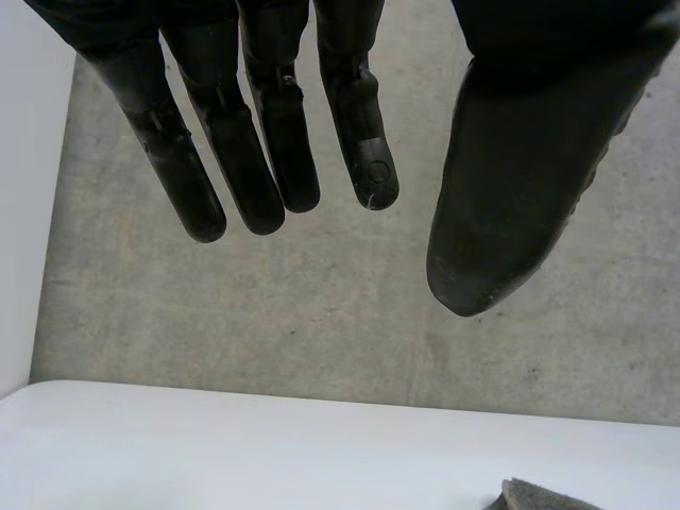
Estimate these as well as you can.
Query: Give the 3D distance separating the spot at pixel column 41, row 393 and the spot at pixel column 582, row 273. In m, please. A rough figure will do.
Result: I get 0.85 meters.
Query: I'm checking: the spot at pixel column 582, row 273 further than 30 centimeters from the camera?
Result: yes
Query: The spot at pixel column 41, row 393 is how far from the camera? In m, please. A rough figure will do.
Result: Roughly 0.53 meters.
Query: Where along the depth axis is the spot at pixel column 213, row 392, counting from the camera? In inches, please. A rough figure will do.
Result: About 24 inches from the camera.
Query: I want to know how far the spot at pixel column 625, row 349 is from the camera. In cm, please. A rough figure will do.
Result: The camera is 75 centimeters from the spot at pixel column 625, row 349.
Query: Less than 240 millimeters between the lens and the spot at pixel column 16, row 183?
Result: no
